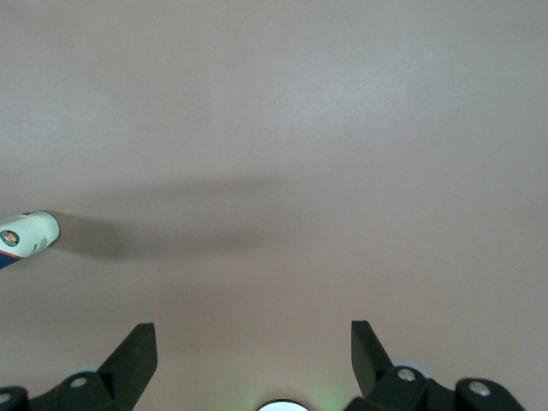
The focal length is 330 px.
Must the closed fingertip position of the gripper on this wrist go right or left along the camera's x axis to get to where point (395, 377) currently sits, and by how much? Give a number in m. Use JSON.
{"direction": "right", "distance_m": 0.049}

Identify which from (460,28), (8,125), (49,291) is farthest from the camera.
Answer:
(49,291)

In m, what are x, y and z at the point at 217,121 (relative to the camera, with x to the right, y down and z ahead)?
(-0.103, -0.149, 0.576)

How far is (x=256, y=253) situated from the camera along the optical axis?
62.6 centimetres

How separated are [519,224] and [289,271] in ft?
1.400

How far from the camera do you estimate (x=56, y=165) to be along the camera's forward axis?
0.603 meters

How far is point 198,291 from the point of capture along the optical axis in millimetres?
648

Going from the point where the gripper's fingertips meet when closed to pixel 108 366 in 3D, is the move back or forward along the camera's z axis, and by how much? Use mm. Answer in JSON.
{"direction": "back", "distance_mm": 49}

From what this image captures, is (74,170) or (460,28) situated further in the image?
(74,170)

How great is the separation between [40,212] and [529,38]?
35.35 inches

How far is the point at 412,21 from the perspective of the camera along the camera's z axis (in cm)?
53.0

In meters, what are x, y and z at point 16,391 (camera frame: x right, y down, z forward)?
(-0.077, 0.055, 0.099)

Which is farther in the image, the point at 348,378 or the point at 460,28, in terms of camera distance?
the point at 348,378

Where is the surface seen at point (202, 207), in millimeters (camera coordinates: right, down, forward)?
(-135, 1, 611)

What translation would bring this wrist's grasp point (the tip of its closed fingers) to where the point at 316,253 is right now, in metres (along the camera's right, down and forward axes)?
(0.087, 0.027, 0.458)

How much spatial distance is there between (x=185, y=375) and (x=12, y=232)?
423mm

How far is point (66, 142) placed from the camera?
0.594 m

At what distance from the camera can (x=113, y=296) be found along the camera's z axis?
0.657 m

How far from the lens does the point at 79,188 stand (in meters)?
0.611

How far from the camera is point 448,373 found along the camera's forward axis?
667 mm

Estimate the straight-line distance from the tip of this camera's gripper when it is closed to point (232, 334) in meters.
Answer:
0.545

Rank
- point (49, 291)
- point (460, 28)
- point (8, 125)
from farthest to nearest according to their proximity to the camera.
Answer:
point (49, 291) > point (8, 125) > point (460, 28)

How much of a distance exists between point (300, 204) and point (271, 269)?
138 mm

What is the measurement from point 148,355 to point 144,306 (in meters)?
0.575

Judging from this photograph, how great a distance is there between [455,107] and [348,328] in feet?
1.475

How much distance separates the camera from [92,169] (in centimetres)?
60.3
